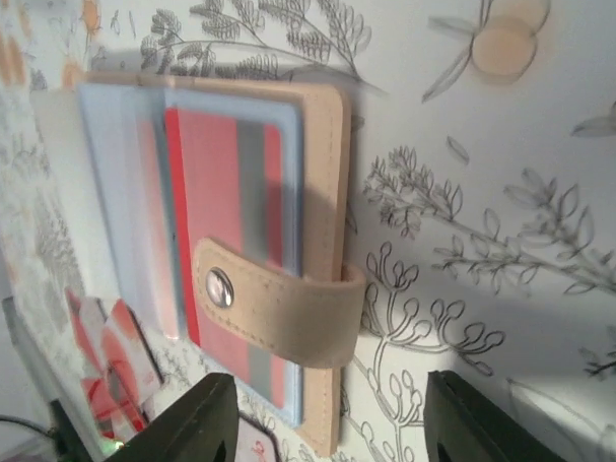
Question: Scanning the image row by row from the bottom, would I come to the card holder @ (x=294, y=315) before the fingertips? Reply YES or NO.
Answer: NO

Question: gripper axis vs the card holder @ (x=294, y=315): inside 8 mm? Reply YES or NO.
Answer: NO

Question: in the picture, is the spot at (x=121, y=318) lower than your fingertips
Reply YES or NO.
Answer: NO

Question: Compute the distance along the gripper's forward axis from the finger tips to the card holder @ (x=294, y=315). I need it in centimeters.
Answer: about 0.8 cm

